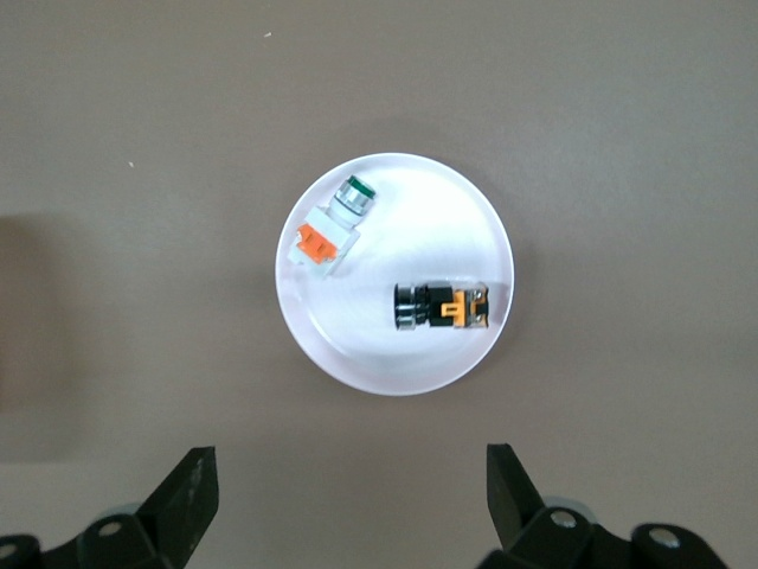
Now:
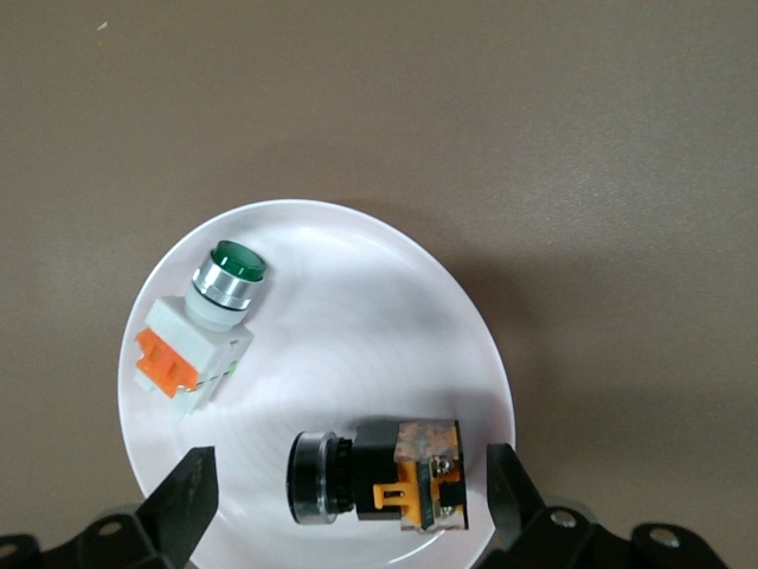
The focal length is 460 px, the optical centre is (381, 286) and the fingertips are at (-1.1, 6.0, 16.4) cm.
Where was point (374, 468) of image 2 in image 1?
[441, 296]
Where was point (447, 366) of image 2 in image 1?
[478, 254]
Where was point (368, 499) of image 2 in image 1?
[438, 311]
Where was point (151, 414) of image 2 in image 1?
[290, 281]
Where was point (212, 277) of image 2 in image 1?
[350, 194]
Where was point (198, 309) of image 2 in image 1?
[340, 213]
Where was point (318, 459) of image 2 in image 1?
[410, 295]
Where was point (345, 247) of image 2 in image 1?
[424, 183]
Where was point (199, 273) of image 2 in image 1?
[340, 192]
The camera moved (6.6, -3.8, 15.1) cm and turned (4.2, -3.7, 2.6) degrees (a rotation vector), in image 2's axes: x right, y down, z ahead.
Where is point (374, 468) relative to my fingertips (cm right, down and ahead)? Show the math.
Match in image 1: (441, 296)
Lens distortion: small
Without the rotation = (441, 296) rotated by (-4.2, 3.7, -2.6) degrees = (473, 327)
Parallax in y = 327 - 468 = -141 px
Pixels from centre = 327 - 286 = 41 px
Depth = (focal length * move down - pixels from centre * move ahead) / parallax = (460 * (-3.8) - 41 * 15.1) / (-141) = (-1748 - 619.1) / (-141) = -2367.1 / (-141) = 16.8 cm
Right of the camera = (x - centre x) * depth / focal length = (374 - 381) * 16.8 / 460 = -0.3 cm
Down from the camera = (y - centre y) * depth / focal length = (468 - 286) * 16.8 / 460 = 6.6 cm
From the fingertips = (right, down, depth) - fingertips = (-0.3, 6.6, 16.8) - (-1.1, 6.0, 16.4) = (0.8, 0.6, 0.4) cm
Between the fingers? yes
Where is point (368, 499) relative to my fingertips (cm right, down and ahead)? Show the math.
Match in image 1: (438, 311)
Lens distortion: small
Without the rotation = (438, 311) rotated by (-4.2, 3.7, -2.6) degrees = (471, 342)
Parallax in y = 342 - 499 = -157 px
Pixels from centre = 342 - 286 = 56 px
Depth = (focal length * move down - pixels from centre * move ahead) / parallax = (460 * (-3.8) - 56 * 15.1) / (-157) = (-1748 - 845.6) / (-157) = -2593.6 / (-157) = 16.5 cm
Right of the camera = (x - centre x) * depth / focal length = (368 - 381) * 16.5 / 460 = -0.5 cm
Down from the camera = (y - centre y) * depth / focal length = (499 - 286) * 16.5 / 460 = 7.6 cm
From the fingertips = (right, down, depth) - fingertips = (-0.5, 7.6, 16.5) - (-1.1, 6.0, 16.4) = (0.6, 1.6, 0.1) cm
Between the fingers? maybe
